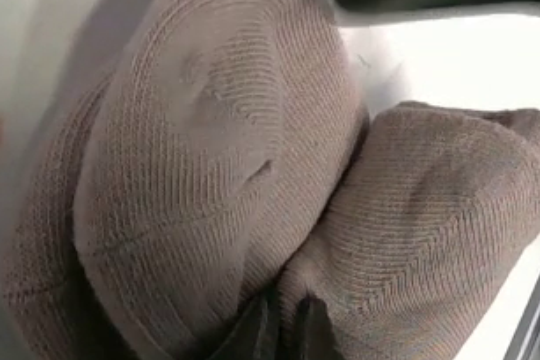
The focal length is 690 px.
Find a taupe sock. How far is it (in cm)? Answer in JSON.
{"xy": [438, 206], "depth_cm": 13.9}
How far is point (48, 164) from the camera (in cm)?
9.8
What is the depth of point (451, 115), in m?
0.142
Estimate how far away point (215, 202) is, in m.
0.108
